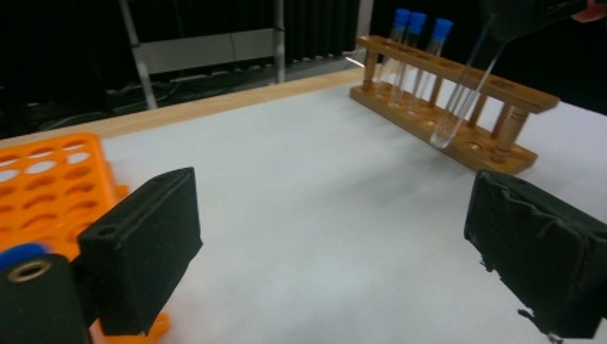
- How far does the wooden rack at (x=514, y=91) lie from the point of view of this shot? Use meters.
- The depth is 0.28 m.
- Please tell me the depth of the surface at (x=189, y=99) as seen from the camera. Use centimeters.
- That's 187 cm.
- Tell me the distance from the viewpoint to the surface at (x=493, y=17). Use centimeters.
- Roughly 16 cm from the viewpoint.
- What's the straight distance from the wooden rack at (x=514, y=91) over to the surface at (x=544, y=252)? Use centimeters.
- Estimated: 28 cm.
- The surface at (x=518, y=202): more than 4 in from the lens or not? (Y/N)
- N
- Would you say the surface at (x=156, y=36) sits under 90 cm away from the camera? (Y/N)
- N
